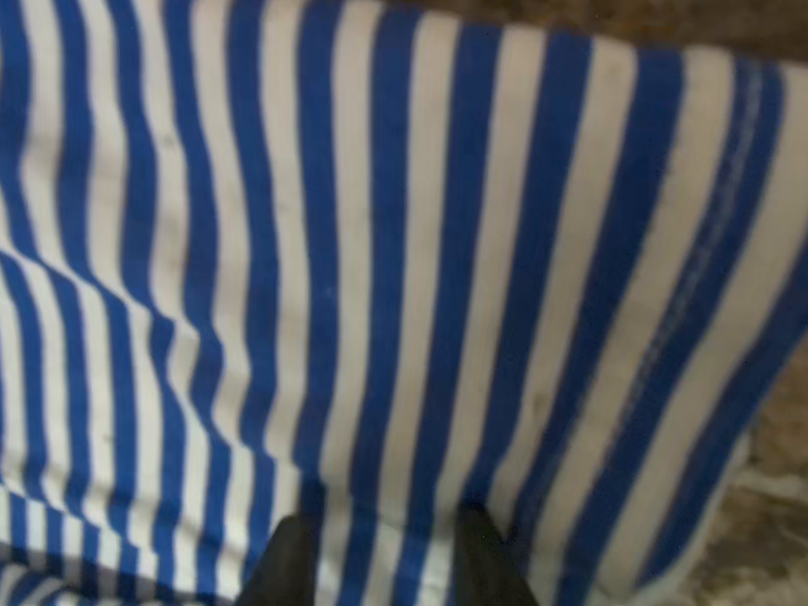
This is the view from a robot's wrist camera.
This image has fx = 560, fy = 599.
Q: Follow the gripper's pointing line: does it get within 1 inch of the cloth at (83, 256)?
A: No.
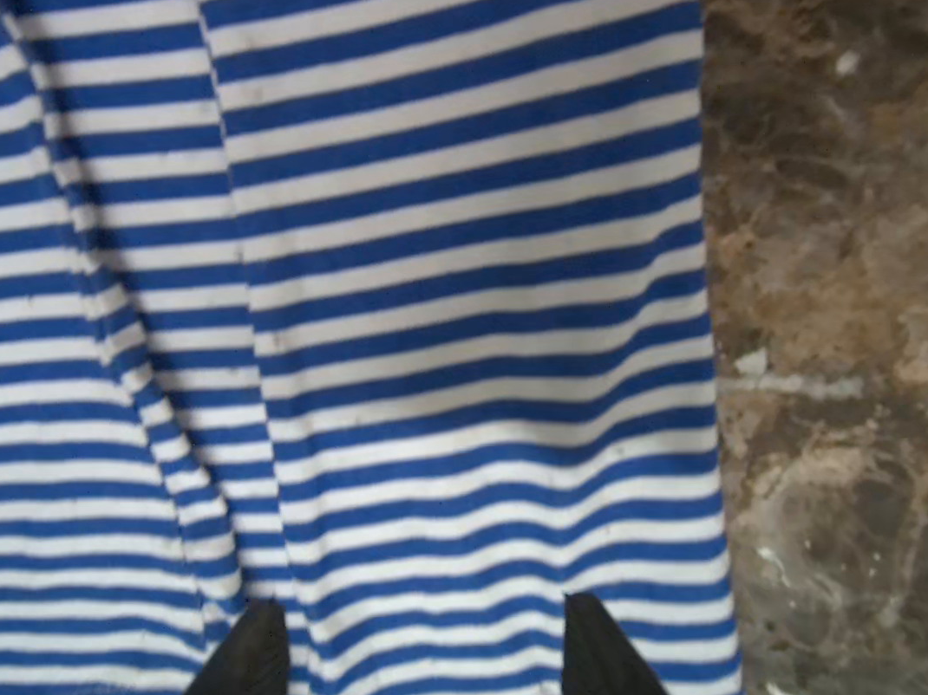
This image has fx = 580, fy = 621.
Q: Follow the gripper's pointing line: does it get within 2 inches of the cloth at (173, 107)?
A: No.
